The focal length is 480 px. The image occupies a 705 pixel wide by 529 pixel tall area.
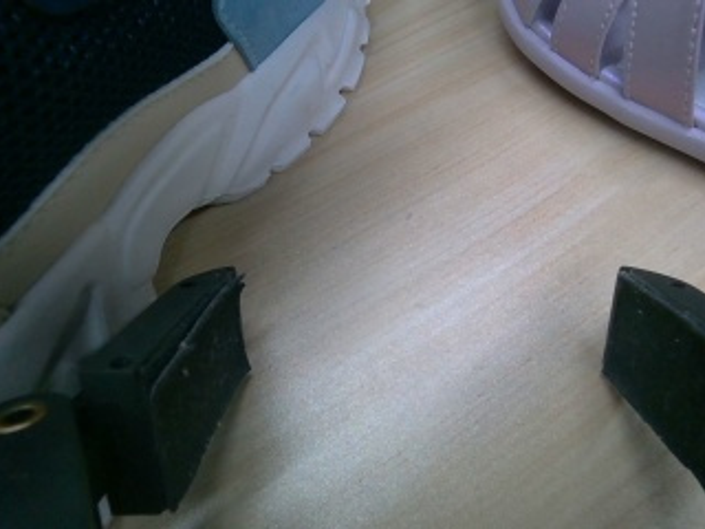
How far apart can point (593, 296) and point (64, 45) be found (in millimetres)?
113

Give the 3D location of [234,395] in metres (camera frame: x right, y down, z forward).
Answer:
(-0.025, 0.028, 0.103)

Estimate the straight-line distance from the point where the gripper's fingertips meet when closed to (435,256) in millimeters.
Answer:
11

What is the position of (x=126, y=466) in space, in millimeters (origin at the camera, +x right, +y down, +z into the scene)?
(-29, 26, 63)

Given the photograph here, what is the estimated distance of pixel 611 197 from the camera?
0.123 metres

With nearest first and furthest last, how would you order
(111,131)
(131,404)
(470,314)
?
(131,404), (111,131), (470,314)

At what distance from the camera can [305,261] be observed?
11.7 centimetres

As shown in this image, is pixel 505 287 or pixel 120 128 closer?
pixel 120 128

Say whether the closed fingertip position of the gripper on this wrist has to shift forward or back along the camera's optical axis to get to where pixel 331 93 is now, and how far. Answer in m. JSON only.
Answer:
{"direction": "forward", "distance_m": 0.023}

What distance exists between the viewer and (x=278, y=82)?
11.6 centimetres

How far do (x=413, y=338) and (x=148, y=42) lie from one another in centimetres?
7.6

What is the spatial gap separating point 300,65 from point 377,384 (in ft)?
0.260

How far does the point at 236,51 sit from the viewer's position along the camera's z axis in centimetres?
10.3

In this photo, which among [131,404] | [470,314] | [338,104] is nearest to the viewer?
[131,404]

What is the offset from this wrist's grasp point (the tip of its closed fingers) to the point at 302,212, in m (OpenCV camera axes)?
(-0.029, -0.021, 0.011)

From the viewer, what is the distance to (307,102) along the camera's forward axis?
0.125m

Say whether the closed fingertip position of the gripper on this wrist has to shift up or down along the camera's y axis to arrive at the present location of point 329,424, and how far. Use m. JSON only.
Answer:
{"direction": "down", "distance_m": 0.025}

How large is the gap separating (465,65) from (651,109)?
5.6cm

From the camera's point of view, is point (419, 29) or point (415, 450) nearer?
point (415, 450)

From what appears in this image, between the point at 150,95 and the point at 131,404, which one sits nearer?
the point at 131,404

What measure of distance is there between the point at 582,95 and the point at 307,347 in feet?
0.343

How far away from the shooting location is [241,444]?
3.85 inches

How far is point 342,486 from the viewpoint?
0.305 feet

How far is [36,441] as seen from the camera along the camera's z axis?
56mm

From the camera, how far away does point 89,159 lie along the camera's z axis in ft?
0.272

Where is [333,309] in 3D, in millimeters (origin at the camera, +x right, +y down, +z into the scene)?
(-4, 10, 111)
